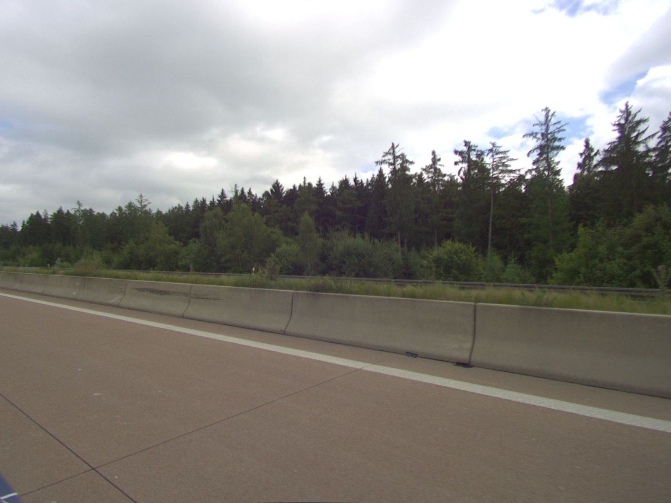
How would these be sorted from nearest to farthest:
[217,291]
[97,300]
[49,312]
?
[217,291]
[49,312]
[97,300]

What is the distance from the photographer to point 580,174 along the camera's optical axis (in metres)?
81.0

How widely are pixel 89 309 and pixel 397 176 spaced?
241ft

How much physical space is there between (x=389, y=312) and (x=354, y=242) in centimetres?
4168

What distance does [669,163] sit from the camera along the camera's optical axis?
212 ft

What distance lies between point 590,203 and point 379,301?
84311 mm

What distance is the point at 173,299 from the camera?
34.6ft

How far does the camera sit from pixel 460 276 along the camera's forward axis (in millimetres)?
34068

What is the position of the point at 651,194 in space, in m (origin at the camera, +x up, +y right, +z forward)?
(8.05, 45.38, 63.57)

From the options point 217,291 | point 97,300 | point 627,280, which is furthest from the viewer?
point 627,280

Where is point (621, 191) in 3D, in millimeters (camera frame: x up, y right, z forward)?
(8763, 42658, 65775)

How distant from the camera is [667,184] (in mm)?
69518

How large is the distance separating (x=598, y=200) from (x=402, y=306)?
86.3m

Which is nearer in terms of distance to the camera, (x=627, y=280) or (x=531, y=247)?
(x=627, y=280)

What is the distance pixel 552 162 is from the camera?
216ft

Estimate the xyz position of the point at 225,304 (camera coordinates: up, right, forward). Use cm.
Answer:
(-115, -246, 919)

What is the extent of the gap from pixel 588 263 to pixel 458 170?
4650 centimetres

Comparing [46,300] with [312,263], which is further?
[312,263]

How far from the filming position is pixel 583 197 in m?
80.3

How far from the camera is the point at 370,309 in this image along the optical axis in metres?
6.96

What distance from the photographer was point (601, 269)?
35.6 metres

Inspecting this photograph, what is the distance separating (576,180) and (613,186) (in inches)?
497
